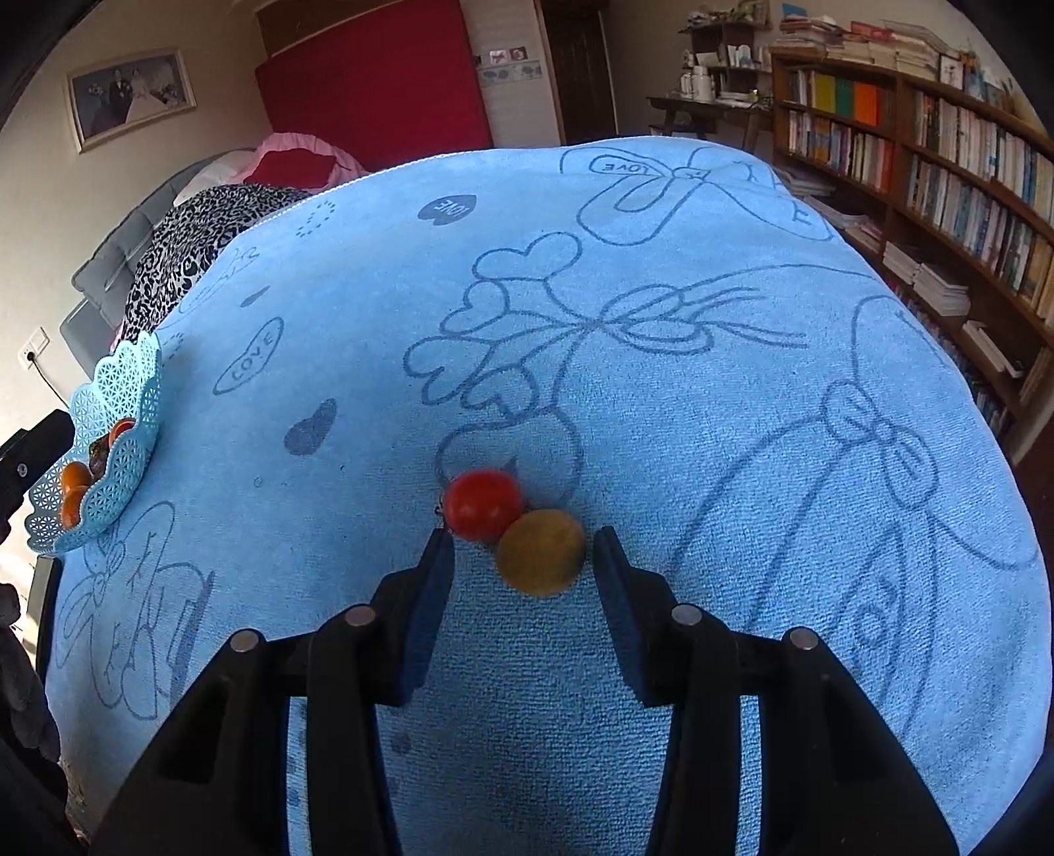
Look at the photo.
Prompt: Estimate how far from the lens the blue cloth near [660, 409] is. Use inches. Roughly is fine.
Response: 6in

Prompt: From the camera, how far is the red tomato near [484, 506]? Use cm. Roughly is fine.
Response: 13cm

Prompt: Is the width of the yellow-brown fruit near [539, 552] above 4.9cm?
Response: nope

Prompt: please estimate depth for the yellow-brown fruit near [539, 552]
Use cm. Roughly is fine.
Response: 11cm

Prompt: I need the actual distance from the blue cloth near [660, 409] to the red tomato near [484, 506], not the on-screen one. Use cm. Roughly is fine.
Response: 8cm

